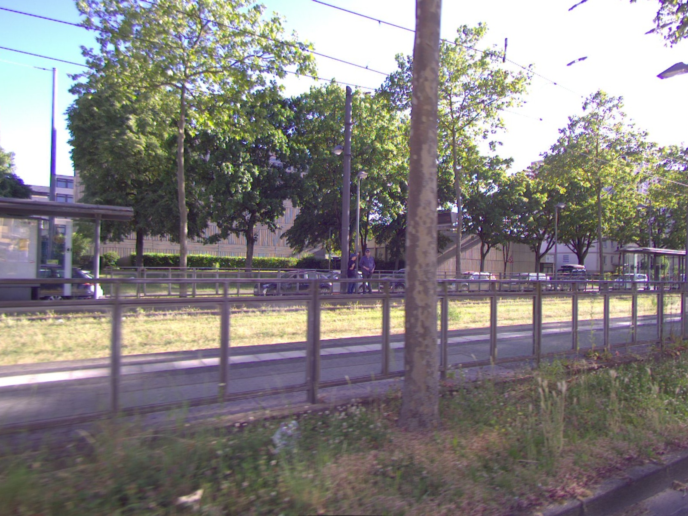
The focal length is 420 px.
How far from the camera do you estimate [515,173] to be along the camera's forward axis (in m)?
39.4

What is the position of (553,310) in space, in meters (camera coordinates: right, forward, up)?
(6.86, 13.79, -1.64)

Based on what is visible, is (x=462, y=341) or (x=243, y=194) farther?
(x=243, y=194)

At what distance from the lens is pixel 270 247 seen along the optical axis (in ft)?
172

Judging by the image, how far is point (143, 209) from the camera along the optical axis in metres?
32.6

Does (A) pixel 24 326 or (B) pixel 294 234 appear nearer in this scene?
(A) pixel 24 326

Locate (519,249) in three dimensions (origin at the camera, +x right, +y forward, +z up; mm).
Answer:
(24107, 57985, 1167)

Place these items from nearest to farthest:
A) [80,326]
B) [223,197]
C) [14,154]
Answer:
1. [80,326]
2. [223,197]
3. [14,154]

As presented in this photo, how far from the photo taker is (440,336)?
411cm

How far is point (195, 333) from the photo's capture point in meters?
8.11

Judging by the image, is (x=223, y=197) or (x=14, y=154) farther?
(x=14, y=154)

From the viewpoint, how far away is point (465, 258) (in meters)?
52.3

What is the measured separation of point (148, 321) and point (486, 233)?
39.9 meters

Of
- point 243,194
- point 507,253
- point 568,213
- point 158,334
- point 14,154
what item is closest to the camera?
point 158,334

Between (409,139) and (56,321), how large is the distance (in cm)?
940

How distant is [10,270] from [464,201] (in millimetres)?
33620

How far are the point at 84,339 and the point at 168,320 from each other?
278cm

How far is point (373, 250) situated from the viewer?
182 feet

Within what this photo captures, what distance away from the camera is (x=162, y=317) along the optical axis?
1028cm

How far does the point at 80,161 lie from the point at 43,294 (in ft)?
84.4

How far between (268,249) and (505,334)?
47.1 meters

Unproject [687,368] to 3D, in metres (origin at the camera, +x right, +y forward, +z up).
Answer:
(4.12, 5.04, -1.28)

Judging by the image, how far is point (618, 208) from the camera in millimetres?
45958
